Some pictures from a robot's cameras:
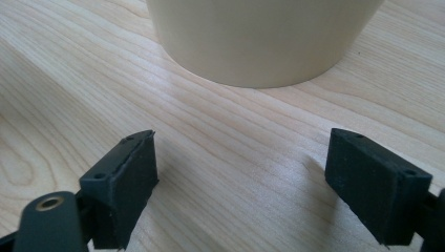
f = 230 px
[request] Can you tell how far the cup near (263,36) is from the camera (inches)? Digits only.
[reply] 3.8
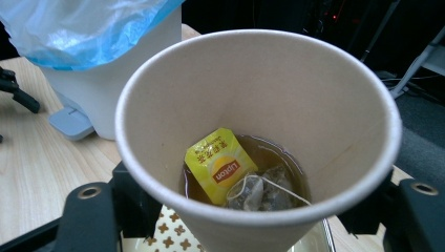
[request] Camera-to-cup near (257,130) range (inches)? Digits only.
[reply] 5.4
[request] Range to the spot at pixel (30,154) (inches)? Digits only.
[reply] 12.8
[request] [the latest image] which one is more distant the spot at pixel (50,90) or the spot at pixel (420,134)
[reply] spot at pixel (420,134)
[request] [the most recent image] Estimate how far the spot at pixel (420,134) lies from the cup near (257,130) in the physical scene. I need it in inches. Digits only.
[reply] 70.4
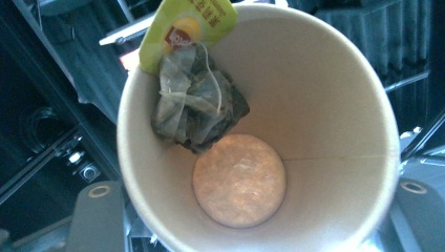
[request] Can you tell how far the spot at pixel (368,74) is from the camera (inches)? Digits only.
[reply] 2.9
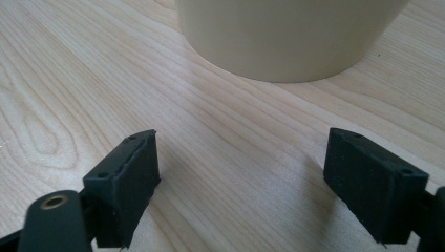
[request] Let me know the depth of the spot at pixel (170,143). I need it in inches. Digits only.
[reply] 4.4
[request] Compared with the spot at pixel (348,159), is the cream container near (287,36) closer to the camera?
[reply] no
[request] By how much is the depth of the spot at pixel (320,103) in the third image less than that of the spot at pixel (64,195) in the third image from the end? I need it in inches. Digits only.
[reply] 7.6
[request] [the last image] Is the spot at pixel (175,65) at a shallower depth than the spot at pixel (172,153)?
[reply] no
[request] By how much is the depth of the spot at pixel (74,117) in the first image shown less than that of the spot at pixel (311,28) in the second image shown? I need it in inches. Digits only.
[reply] 66.2
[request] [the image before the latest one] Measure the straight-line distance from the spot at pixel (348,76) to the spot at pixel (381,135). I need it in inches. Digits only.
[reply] 0.9
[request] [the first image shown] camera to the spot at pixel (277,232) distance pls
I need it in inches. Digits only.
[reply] 3.6
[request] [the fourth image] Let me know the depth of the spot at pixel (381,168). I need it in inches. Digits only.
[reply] 2.5
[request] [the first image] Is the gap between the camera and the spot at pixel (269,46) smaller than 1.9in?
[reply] no
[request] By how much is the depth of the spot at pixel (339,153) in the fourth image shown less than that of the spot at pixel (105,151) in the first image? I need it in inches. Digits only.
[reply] 1.1
